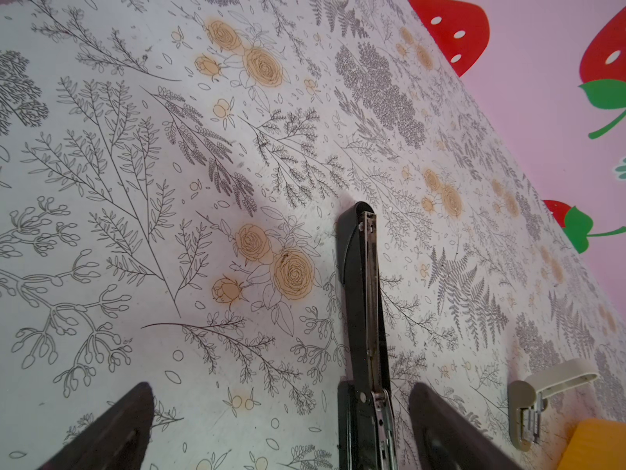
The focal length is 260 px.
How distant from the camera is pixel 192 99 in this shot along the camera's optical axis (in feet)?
0.657

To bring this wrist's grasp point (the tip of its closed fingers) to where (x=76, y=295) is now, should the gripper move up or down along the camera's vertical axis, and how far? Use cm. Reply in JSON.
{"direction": "up", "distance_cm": 2.4}

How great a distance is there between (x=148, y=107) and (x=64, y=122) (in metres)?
0.051

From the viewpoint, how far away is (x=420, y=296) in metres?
0.291

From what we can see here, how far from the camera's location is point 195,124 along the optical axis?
0.196 metres

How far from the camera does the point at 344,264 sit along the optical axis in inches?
8.96

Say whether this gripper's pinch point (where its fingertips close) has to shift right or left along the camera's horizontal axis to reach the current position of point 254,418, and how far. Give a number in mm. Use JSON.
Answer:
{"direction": "left", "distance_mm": 28}

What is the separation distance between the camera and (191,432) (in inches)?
5.69

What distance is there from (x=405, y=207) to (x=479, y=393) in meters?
0.206

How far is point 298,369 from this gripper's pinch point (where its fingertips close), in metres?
0.109

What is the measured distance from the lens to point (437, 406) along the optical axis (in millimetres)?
81

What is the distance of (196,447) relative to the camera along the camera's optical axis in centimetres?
14.4

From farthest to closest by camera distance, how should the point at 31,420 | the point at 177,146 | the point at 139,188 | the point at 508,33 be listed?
the point at 508,33
the point at 177,146
the point at 139,188
the point at 31,420

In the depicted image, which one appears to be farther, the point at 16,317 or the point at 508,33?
the point at 508,33

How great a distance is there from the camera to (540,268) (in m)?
0.475

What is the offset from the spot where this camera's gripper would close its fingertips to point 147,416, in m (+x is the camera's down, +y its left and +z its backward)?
(0.002, 0.044, 0.011)

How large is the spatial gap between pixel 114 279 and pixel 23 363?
0.174ft

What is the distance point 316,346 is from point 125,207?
0.165m

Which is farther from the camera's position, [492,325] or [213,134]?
[492,325]

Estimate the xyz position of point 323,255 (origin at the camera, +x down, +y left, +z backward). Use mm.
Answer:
(18, -7, -233)

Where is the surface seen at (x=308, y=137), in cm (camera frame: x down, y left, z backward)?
(-8.7, 0.6, -25.9)

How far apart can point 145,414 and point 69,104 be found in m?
0.180

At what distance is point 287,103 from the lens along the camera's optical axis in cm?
25.5

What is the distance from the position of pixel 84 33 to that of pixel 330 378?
293 millimetres

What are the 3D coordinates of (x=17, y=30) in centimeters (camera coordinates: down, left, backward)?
(-11.8, 18.2, -14.6)

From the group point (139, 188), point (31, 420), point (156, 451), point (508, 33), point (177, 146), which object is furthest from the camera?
point (508, 33)
